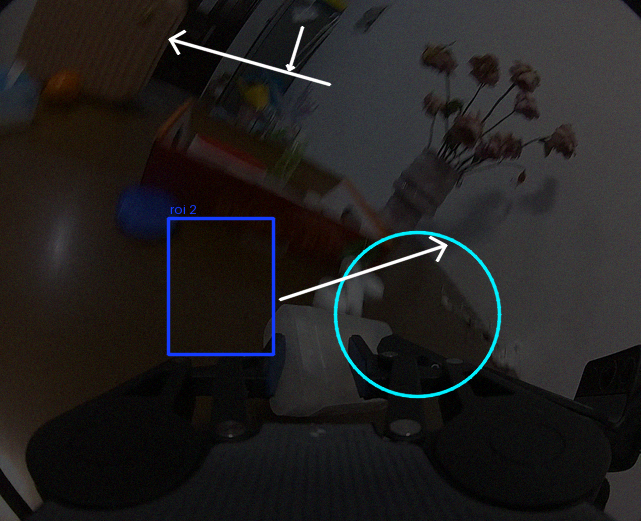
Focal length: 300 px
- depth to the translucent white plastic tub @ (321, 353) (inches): 5.5
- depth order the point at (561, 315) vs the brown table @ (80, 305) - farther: point at (561, 315)
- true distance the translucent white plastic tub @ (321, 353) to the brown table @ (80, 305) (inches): 6.4
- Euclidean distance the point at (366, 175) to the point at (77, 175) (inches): 47.2
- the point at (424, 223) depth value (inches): 37.1
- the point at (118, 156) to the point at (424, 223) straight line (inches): 34.7
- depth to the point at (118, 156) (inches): 11.7
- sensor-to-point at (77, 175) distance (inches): 9.0
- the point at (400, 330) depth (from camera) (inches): 15.4
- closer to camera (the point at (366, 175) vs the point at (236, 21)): point at (366, 175)
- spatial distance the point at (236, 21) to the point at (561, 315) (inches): 191.2
